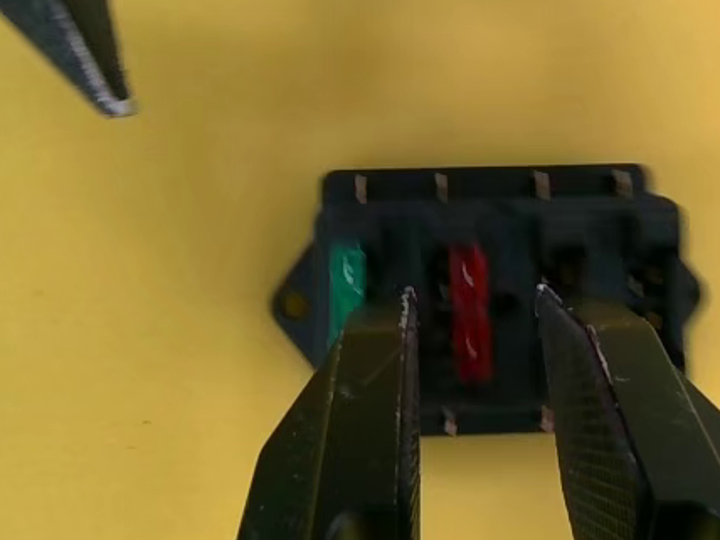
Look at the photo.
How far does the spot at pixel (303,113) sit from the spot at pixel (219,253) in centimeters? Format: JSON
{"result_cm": 3.4}
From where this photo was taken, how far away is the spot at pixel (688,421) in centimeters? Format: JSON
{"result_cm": 6.2}
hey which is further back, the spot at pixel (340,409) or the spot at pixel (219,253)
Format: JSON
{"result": "spot at pixel (219,253)"}
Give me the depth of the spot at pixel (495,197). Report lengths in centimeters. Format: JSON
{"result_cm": 12.4}
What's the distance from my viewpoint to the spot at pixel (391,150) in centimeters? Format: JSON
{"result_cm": 13.8}
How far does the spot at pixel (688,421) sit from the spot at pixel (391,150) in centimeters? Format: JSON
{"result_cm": 8.9}
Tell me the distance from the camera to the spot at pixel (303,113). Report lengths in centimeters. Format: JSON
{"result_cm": 13.8}
